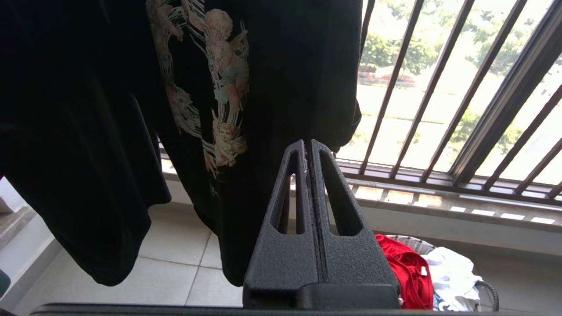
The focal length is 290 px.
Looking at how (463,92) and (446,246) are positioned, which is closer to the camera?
(463,92)

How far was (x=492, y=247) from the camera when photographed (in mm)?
1255

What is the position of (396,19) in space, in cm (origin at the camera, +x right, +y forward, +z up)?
(32.6, 81.6, 39.7)

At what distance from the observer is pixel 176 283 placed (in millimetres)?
1121

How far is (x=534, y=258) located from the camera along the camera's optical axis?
1.26m

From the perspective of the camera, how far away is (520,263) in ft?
4.16

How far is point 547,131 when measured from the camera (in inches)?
39.55

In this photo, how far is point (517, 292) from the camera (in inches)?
46.26

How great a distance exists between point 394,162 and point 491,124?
0.35 metres

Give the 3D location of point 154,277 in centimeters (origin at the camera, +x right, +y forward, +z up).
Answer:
(-50.2, 113.0, -46.4)

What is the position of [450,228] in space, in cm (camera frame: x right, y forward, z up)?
(70.8, 120.1, -28.8)

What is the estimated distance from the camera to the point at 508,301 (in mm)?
1151

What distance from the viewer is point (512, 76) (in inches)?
35.54

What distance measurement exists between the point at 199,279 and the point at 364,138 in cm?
85.1

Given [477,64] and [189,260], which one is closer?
[477,64]

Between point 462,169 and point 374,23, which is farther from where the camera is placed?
point 462,169

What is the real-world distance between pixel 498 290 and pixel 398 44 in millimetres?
1083

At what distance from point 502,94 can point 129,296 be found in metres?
1.49

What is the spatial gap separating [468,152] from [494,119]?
162mm

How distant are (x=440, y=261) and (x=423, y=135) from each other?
452 mm

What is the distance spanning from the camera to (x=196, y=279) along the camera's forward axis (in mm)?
1137
